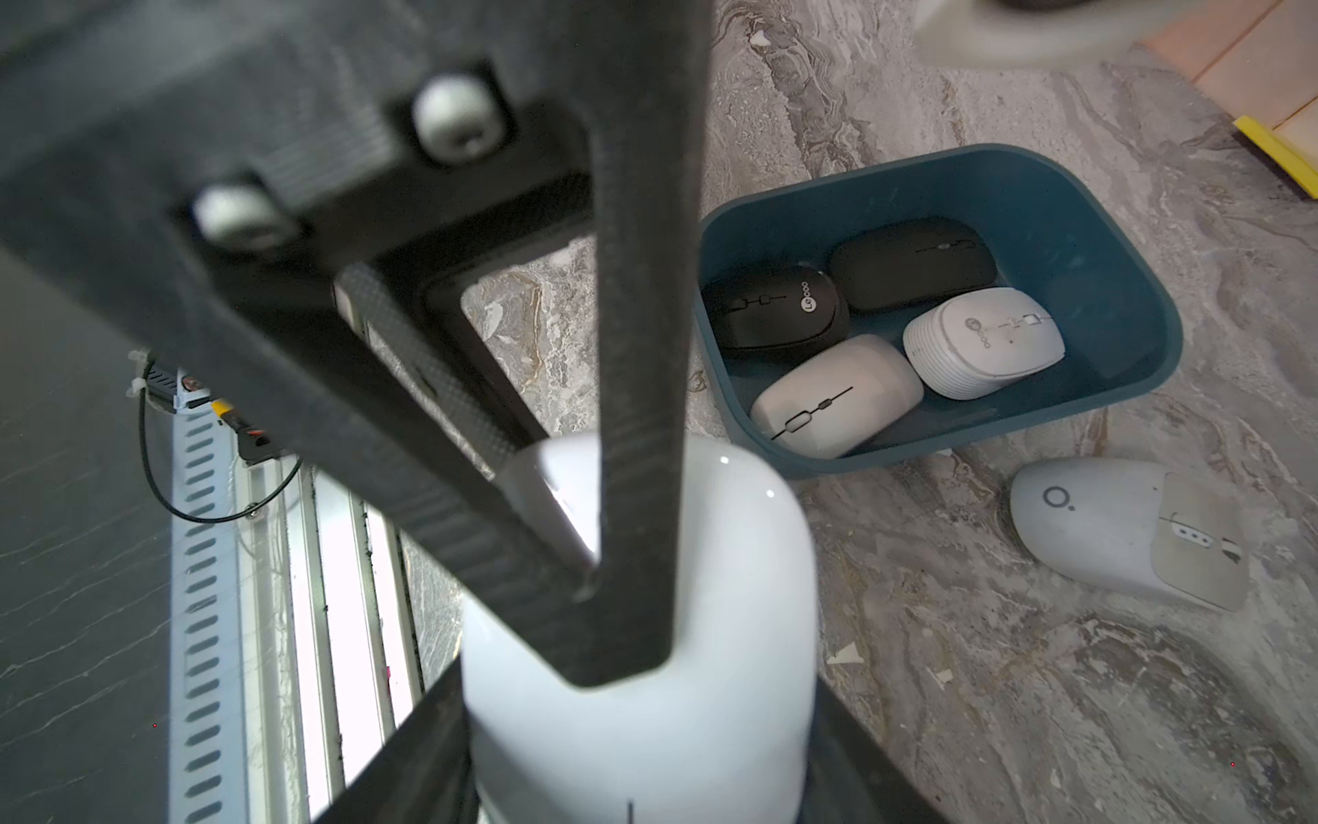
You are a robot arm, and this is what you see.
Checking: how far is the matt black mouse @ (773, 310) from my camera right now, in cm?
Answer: around 29.6 centimeters
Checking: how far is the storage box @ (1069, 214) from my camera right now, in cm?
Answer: around 27.8 centimeters
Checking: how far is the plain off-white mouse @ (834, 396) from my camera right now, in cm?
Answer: around 27.4 centimeters
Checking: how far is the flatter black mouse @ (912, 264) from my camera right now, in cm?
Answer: around 30.9 centimeters
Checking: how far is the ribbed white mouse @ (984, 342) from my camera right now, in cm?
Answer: around 27.4 centimeters
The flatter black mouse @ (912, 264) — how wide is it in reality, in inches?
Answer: around 2.2 inches
